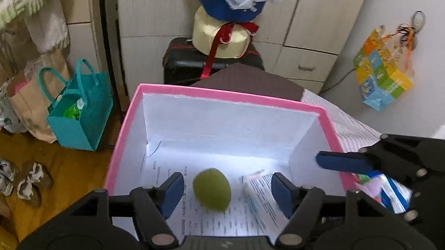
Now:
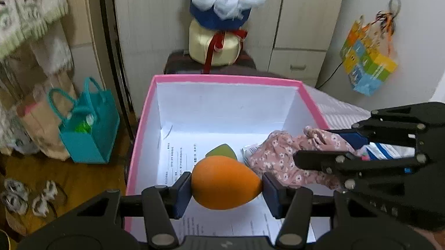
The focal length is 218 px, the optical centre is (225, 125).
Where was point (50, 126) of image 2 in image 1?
[38, 107]
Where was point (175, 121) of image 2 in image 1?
[165, 135]
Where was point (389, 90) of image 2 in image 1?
[400, 109]
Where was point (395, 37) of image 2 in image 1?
[414, 54]
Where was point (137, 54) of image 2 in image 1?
[137, 37]
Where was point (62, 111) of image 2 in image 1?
[52, 93]
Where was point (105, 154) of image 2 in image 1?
[93, 142]
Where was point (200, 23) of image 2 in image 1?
[207, 11]
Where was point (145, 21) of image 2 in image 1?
[148, 3]
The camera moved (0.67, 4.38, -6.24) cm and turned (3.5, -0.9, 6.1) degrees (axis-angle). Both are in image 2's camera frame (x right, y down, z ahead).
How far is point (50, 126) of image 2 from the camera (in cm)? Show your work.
Match in image 1: (38, 107)
Lens distortion: too large to triangulate
Depth ≈ 71.8 cm
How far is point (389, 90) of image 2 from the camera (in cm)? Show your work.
Match in image 1: (400, 109)
Lens distortion: too large to triangulate
Depth ≈ 68.8 cm
